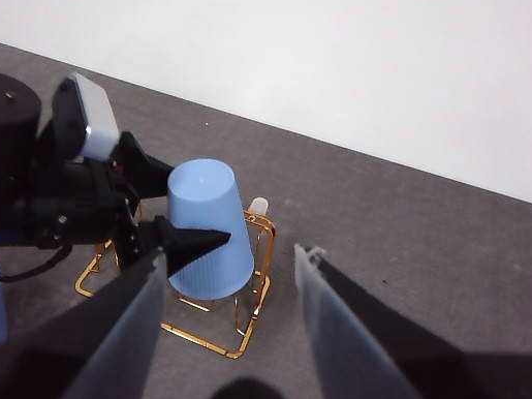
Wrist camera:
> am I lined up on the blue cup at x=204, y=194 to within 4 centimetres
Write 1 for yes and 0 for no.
0
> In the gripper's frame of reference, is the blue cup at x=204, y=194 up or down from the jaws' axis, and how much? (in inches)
2.9 inches down
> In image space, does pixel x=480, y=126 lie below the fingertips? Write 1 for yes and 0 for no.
0
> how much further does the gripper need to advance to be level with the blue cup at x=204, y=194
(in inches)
8.7 inches
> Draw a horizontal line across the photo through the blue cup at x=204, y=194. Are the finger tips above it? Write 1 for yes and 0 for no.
0
